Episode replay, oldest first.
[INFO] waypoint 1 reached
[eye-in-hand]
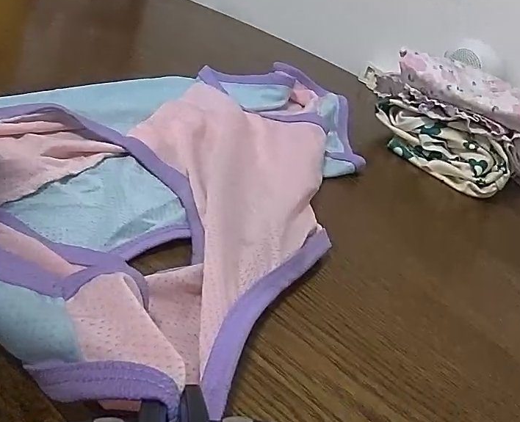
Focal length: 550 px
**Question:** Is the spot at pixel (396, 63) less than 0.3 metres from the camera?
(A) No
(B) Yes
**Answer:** (A)

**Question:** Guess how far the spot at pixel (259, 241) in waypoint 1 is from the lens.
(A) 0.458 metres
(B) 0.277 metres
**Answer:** (B)

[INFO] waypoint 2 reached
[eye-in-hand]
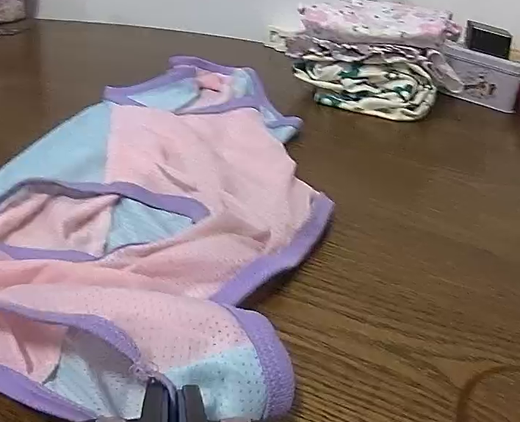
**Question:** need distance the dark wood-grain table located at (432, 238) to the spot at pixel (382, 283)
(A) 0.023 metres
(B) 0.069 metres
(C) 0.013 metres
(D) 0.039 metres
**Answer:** (B)

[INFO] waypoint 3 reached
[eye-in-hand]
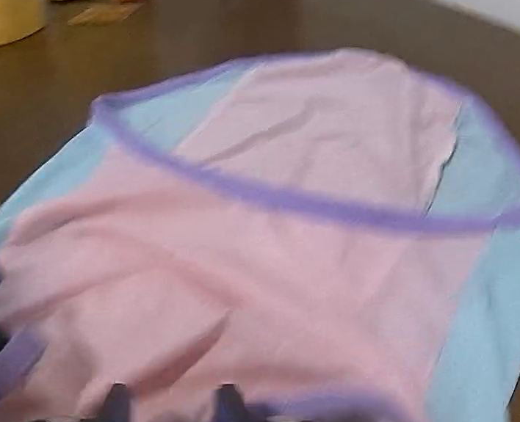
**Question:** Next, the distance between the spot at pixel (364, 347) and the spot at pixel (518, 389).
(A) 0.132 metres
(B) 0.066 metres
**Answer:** (B)

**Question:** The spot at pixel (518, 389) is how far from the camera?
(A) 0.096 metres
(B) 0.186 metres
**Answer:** (B)

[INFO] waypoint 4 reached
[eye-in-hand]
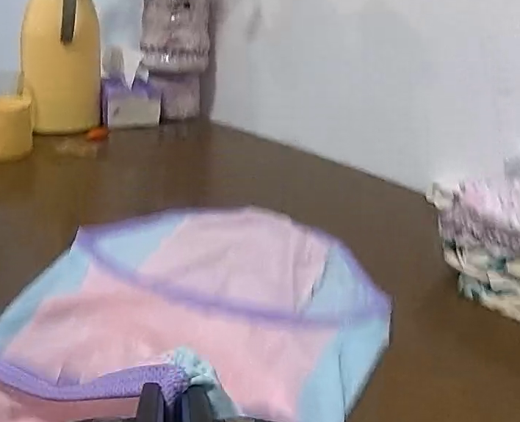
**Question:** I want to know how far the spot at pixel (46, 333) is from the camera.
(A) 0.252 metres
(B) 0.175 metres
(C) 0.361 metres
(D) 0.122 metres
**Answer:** (C)

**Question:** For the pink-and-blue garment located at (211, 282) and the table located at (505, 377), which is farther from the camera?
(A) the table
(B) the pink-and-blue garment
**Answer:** (B)

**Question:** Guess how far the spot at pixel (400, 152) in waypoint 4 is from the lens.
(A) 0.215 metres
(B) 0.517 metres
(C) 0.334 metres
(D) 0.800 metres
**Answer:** (D)

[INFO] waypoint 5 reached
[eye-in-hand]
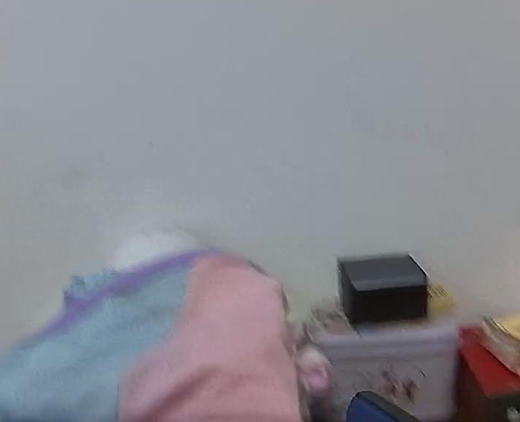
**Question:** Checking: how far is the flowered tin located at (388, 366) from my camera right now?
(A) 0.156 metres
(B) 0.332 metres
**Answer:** (B)

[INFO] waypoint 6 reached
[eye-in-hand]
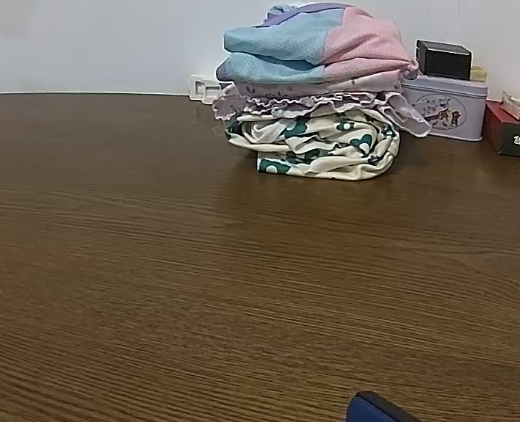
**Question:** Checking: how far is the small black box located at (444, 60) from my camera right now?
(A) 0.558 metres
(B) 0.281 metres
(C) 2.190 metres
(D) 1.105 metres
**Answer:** (A)

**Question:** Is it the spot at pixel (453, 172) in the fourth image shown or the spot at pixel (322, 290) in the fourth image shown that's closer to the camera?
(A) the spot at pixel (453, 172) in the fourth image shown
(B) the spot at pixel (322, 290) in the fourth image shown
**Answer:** (B)

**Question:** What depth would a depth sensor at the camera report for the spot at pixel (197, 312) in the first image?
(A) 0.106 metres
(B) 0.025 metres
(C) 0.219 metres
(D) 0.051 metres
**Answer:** (C)

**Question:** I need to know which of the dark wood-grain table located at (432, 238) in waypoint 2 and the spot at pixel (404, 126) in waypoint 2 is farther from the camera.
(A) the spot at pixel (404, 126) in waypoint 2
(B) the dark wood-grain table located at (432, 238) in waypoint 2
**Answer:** (A)

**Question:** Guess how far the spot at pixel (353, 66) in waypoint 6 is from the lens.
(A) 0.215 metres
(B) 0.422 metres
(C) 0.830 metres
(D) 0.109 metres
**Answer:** (B)

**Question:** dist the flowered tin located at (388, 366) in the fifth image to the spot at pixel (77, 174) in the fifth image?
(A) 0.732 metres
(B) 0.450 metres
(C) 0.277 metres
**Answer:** (C)

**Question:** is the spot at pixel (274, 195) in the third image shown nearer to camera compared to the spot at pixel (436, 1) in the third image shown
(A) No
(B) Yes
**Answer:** (B)

